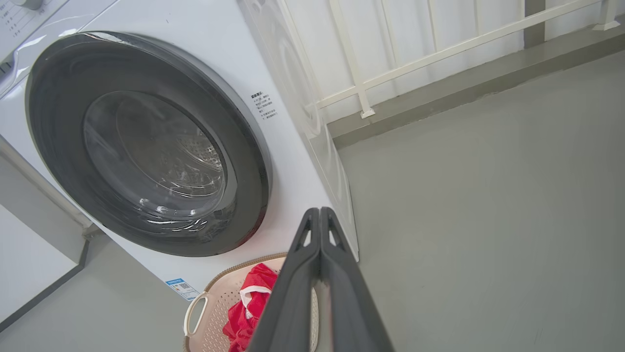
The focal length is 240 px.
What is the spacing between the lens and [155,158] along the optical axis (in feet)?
1.77

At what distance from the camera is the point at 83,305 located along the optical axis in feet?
3.72

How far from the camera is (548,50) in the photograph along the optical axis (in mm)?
1052

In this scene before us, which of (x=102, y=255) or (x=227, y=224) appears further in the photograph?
(x=102, y=255)

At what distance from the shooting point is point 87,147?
0.48m

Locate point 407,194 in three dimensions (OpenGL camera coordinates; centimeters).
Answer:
(32.2, 0.7, -81.1)

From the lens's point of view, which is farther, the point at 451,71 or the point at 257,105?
the point at 451,71

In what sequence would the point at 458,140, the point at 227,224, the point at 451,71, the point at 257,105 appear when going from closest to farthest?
the point at 257,105
the point at 227,224
the point at 458,140
the point at 451,71

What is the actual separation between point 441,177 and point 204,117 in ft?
2.43

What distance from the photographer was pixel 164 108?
1.479 feet

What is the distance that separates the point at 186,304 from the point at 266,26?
869mm

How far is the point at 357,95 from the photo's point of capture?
4.332 ft

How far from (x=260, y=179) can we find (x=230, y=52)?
0.705 ft

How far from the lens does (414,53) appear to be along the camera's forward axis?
119.1 cm

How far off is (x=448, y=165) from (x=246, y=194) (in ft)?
2.33

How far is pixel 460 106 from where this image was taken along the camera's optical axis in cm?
112.4

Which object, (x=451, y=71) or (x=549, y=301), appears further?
(x=451, y=71)

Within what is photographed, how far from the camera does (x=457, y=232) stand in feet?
2.02

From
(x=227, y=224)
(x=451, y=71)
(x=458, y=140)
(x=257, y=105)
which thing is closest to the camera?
(x=257, y=105)

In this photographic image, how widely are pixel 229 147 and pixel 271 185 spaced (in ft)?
0.38

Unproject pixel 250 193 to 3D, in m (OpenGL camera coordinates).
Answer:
(-0.126, 0.005, -0.486)

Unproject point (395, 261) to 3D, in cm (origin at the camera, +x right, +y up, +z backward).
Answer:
(21.8, -17.0, -62.5)

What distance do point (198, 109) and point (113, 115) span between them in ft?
0.74
